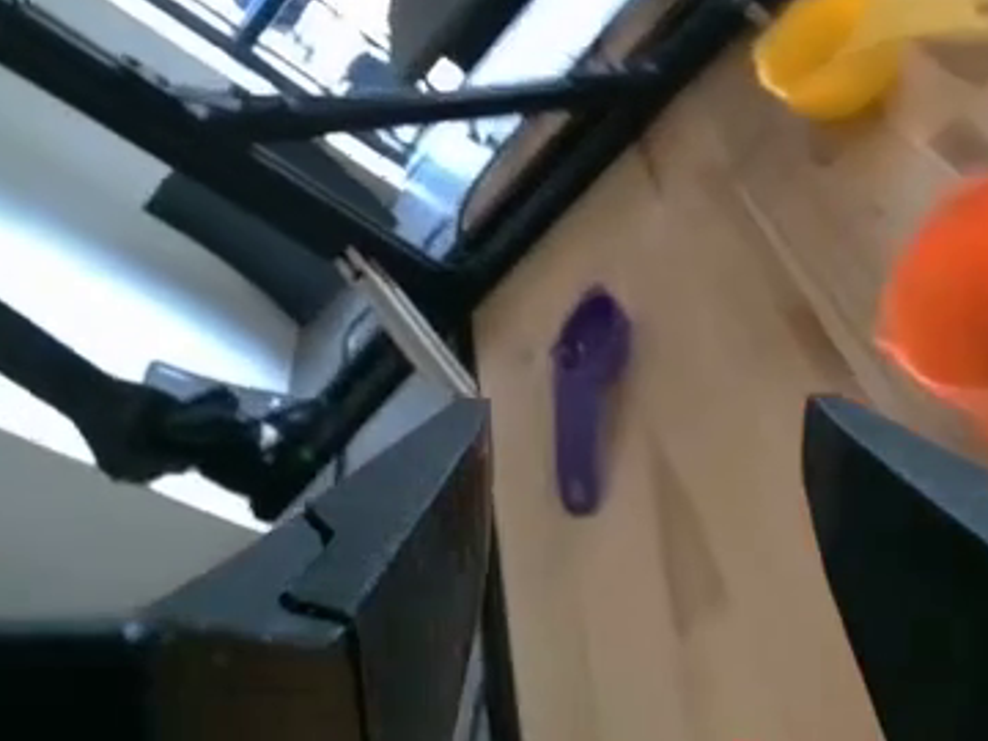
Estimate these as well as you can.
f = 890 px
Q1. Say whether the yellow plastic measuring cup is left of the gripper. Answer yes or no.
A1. No

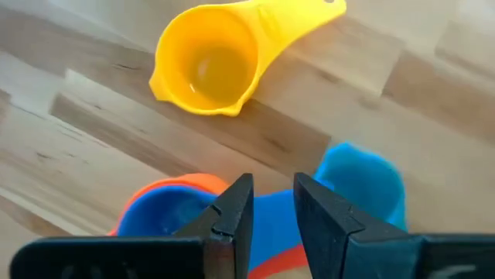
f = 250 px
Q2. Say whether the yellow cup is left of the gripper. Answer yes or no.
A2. Yes

